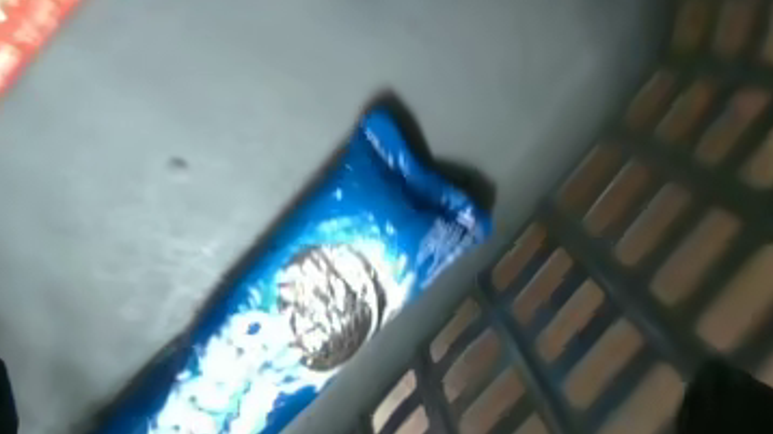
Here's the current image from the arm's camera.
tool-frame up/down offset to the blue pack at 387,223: 6.2 cm down
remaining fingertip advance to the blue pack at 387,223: 14.3 cm
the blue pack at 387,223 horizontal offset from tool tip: 1.6 cm right
